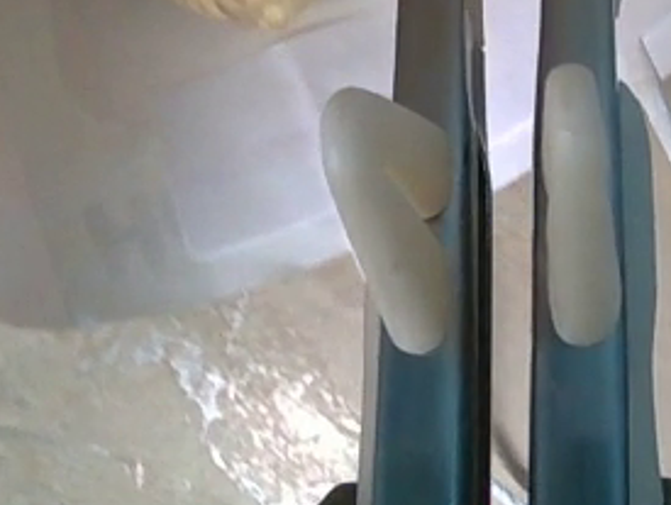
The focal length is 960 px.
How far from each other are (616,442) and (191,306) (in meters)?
0.194

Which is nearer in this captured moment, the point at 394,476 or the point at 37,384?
the point at 394,476

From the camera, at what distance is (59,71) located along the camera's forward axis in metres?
0.270

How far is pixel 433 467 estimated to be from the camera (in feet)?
0.261

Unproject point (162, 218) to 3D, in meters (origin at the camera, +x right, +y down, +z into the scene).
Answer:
(-0.044, -0.009, 0.261)

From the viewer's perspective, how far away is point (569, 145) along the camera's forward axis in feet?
0.268

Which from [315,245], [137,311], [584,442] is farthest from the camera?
[137,311]

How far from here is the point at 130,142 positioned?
26.4cm

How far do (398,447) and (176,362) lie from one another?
7.38 inches

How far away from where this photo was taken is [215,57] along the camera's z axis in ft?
0.827

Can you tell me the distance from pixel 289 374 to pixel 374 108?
172 mm

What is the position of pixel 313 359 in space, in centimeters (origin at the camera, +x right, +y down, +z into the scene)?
(-0.5, 2.7, 24.6)

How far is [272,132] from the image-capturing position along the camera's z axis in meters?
0.247

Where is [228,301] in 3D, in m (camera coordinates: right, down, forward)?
(-0.027, 0.012, 0.255)

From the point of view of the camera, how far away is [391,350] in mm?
84

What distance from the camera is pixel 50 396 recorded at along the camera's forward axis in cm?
27.9

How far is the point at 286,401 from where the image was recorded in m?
0.250

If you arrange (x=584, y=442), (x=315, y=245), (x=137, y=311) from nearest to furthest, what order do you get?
(x=584, y=442), (x=315, y=245), (x=137, y=311)

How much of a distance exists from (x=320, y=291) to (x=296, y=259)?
10 millimetres

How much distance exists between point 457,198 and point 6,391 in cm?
22.5

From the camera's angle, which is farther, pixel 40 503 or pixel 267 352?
pixel 40 503

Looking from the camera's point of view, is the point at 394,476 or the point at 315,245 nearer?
the point at 394,476

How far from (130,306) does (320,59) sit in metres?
0.084
